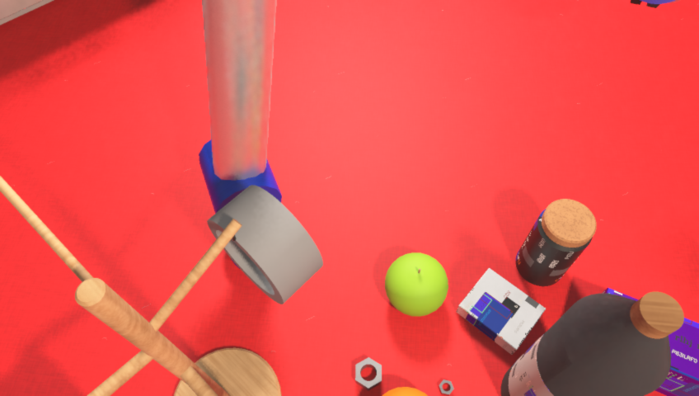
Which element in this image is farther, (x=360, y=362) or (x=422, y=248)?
(x=422, y=248)

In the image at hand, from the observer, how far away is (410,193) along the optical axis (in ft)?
2.60

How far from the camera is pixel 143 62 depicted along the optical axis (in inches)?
37.56

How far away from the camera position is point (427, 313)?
0.65 meters

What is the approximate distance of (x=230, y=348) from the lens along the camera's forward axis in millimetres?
662

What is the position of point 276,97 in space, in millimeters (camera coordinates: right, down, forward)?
(-127, -175, 901)

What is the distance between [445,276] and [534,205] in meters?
0.21

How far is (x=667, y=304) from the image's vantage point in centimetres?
37.2

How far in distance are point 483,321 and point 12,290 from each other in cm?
64.7

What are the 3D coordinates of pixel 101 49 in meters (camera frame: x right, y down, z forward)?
(-0.468, -0.281, 0.975)

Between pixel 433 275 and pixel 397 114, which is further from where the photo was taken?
pixel 397 114

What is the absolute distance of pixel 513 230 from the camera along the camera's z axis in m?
0.75

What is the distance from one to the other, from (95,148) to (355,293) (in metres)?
0.50

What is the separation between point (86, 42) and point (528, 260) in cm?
88.4

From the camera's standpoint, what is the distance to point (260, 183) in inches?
22.22

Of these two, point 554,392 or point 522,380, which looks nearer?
point 554,392

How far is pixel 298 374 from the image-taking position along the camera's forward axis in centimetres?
65.5
